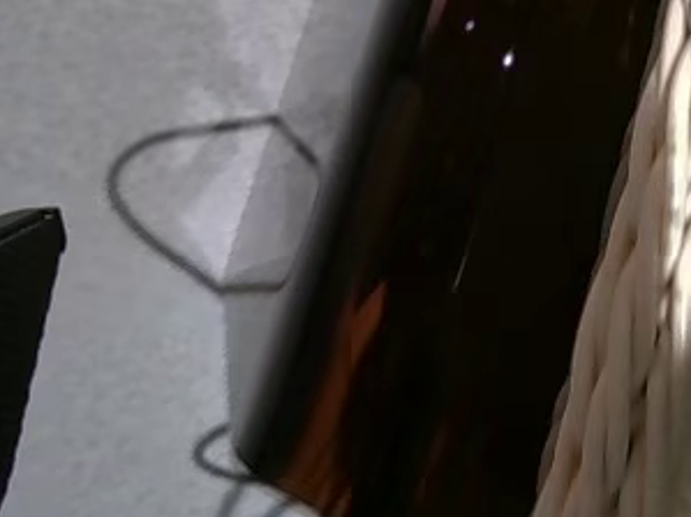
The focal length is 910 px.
Depth check: which is nearer the camera, the spot at (x=384, y=118) or the spot at (x=218, y=441)?

the spot at (x=384, y=118)

Let me know whether the spot at (x=149, y=448) is farther from the camera than 24 centimetres. True or false?

true

Out of the spot at (x=75, y=261) and the spot at (x=437, y=40), which is closer in?

the spot at (x=437, y=40)

